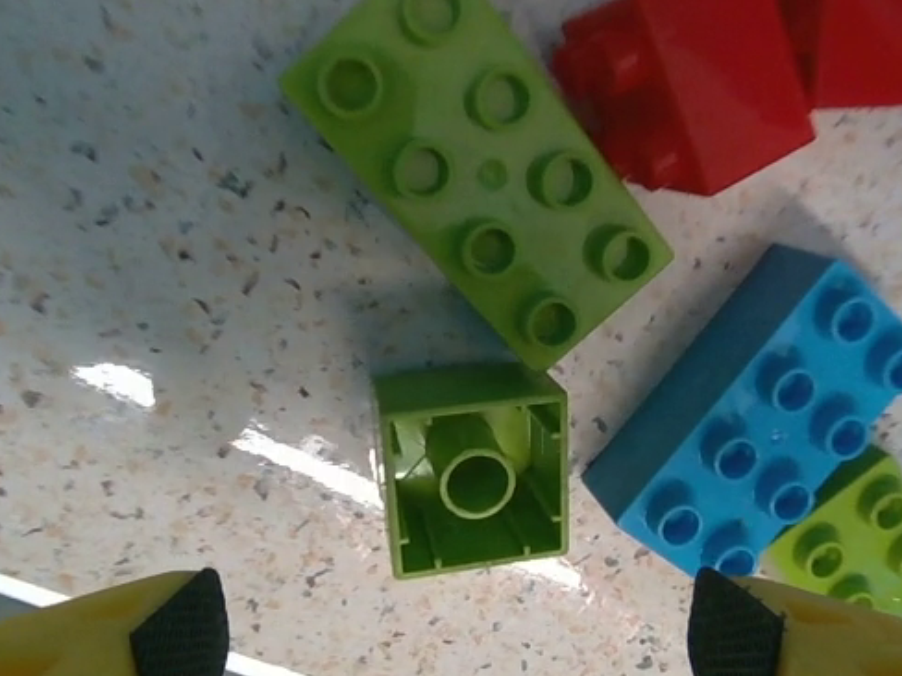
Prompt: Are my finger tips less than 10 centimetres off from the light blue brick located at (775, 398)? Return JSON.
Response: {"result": true}

